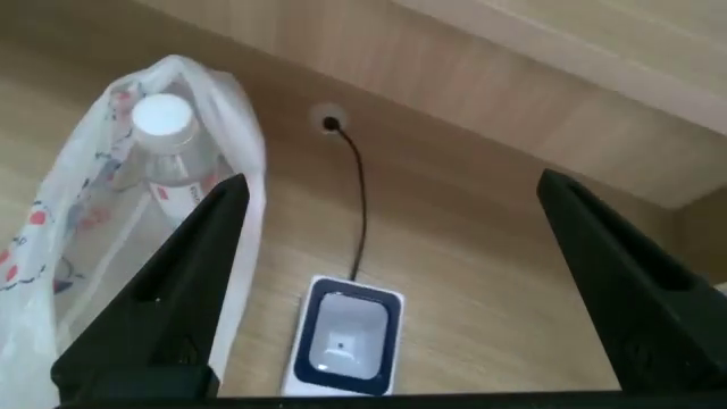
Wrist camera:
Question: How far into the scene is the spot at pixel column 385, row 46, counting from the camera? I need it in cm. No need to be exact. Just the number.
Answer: 51

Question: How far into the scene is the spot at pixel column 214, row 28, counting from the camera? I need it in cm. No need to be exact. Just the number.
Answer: 55

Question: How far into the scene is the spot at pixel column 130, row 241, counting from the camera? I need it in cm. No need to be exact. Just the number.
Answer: 38

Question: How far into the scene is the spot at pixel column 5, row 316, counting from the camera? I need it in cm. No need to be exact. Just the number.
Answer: 24

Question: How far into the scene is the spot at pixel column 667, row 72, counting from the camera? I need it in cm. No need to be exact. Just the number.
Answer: 30

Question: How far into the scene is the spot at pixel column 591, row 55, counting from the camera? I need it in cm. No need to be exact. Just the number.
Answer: 30

